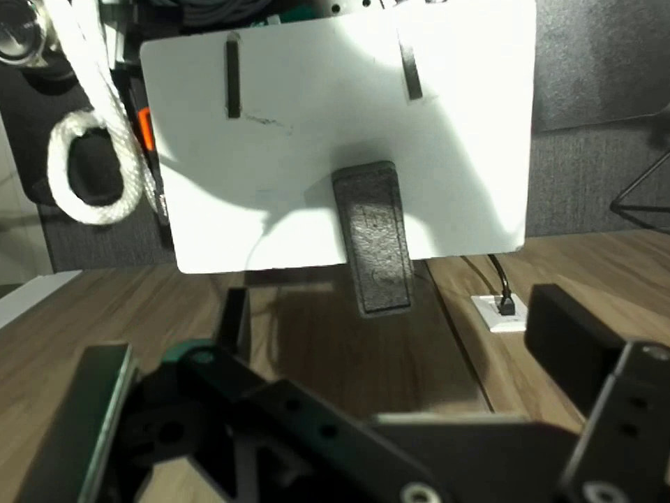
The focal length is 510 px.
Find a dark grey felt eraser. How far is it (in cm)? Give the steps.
Location: (366, 184)
Edge pixels: (362, 164), (388, 314)
Apparent size = sqrt((388 - 362)^2 + (314 - 164)^2) = 152 px
Real size ≈ 12.3 cm
Distance from the camera = focal length * real size / apparent size = 510 * 12.3 / 152 = 41.3 cm
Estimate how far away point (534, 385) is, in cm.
70.1
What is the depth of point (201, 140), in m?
0.428
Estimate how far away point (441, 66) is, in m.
0.388
